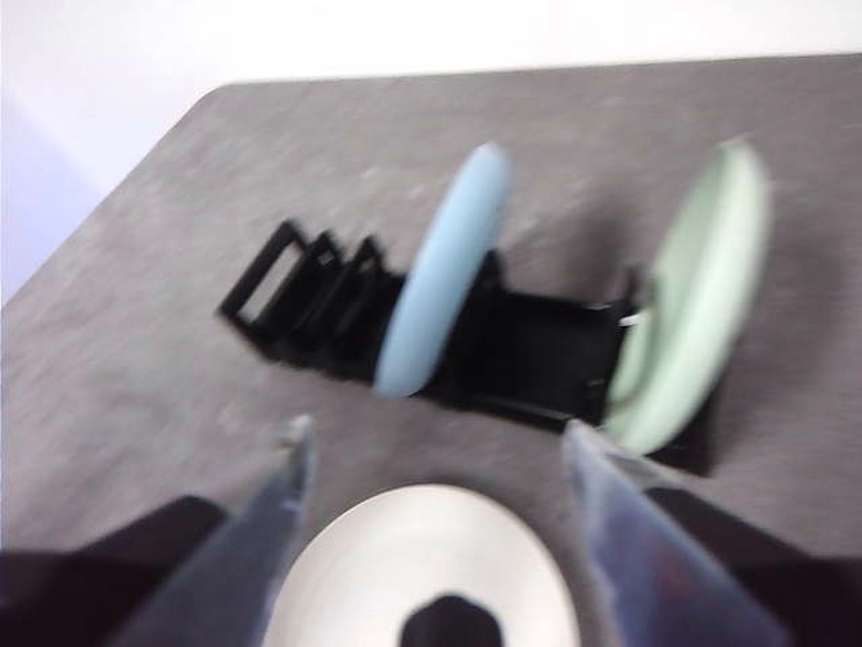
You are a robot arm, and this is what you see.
**Teleop check — nudging the hand 0.1 m forward, would it still be short of the light blue plate at x=462, y=235? (Y/N)**
Y

**What lateral correction lines the TCP up with the light blue plate at x=462, y=235, in meters?**
right 0.013 m

